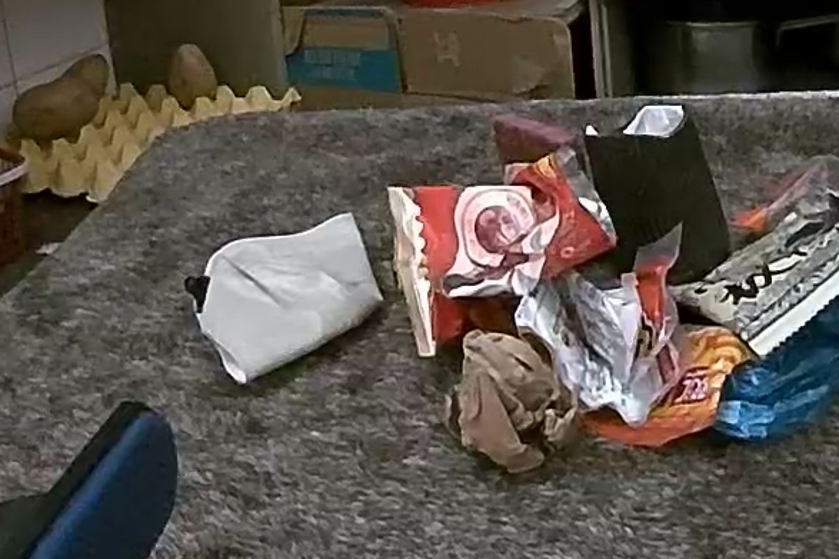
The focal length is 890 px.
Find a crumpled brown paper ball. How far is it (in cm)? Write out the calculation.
Position in the image: (512, 398)
Endpoints: (504, 470), (527, 341)
Size in the image = √((527 − 504)² + (470 − 341)²) = 131 px
True size ≈ 4.5 cm
Depth = focal length × true size / size in the image = 890 × 4.5 / 131 = 30.6 cm
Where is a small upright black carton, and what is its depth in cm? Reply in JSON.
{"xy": [655, 190], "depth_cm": 37.9}
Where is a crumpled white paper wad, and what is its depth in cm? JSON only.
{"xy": [290, 293], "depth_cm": 38.0}
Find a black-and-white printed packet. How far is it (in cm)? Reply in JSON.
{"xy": [819, 248], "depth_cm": 31.9}
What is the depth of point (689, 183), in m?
0.378
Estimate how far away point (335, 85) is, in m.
1.013
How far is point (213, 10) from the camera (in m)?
0.997
